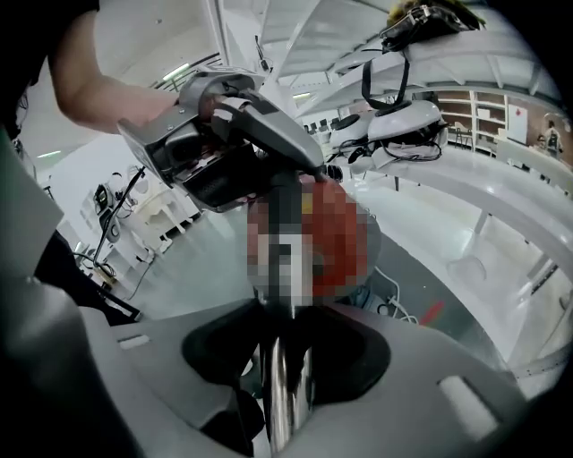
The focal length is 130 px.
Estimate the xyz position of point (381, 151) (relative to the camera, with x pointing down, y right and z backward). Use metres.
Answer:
(-0.319, 0.376, -0.424)

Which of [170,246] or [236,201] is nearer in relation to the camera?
[236,201]

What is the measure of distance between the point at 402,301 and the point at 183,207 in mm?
2718

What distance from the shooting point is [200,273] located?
38.25 inches

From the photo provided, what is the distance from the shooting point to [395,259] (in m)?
0.479

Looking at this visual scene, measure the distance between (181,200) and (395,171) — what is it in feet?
8.514

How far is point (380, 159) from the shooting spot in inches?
17.31

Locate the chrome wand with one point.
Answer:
(286, 393)

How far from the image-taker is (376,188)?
121.5cm

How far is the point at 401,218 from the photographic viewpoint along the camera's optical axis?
30.35 inches

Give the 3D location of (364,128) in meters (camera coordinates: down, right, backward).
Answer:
(-0.586, 0.441, -0.591)

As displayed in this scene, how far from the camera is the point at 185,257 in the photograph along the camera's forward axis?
1261 mm

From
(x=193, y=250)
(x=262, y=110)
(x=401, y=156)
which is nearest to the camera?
(x=262, y=110)

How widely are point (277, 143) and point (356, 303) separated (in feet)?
1.322

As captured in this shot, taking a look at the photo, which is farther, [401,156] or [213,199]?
[401,156]

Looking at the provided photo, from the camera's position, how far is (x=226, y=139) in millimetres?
108

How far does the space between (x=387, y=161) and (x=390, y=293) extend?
49.6cm

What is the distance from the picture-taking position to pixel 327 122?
13.308ft
